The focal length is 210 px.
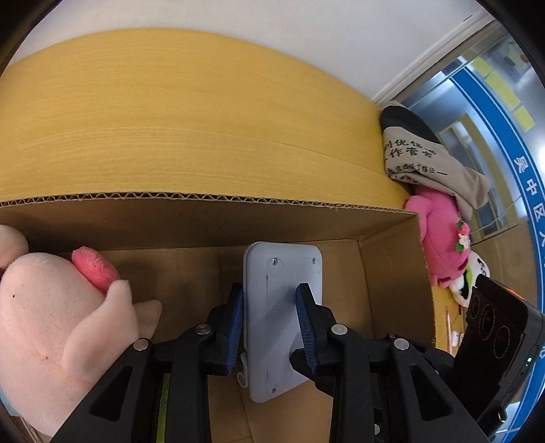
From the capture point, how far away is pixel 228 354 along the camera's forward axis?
69mm

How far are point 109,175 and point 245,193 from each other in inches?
5.22

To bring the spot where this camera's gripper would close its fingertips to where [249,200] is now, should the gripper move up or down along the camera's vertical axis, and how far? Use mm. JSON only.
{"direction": "up", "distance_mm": 51}

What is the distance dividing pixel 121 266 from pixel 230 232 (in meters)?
0.085

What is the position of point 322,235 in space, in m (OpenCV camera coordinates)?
(0.049, 0.001, 0.190)

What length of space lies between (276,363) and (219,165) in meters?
0.180

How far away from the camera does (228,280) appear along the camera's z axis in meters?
0.156

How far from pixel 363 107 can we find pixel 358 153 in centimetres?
29.7

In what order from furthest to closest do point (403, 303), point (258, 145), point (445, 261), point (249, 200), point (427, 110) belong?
point (427, 110), point (445, 261), point (258, 145), point (403, 303), point (249, 200)

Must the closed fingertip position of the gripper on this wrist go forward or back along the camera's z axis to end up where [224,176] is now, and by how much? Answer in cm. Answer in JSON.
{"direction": "forward", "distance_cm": 6.4}

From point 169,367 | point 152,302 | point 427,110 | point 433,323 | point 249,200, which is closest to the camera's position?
point 169,367

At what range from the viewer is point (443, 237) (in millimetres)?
282

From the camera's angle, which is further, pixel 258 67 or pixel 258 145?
pixel 258 67

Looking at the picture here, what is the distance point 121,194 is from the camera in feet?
0.221

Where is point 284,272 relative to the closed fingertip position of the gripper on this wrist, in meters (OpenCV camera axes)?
(0.009, -0.012, -0.008)

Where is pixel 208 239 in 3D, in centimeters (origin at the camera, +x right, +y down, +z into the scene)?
(-4.2, 0.4, 13.9)

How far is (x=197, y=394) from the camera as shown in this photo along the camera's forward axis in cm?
4.6

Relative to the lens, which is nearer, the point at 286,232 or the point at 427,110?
the point at 286,232

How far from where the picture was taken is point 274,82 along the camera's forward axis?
1.025 feet

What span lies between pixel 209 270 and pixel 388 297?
0.613 feet

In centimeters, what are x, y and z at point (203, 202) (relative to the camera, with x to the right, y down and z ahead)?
(-2.8, -1.4, 8.6)

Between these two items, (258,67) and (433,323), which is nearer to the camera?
(433,323)

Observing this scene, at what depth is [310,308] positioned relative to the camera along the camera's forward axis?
0.096m

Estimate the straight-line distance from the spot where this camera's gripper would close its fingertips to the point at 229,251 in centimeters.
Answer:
5.1

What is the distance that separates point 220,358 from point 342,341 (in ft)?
0.152

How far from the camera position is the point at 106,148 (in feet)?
0.470

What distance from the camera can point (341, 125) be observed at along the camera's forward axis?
0.360 meters
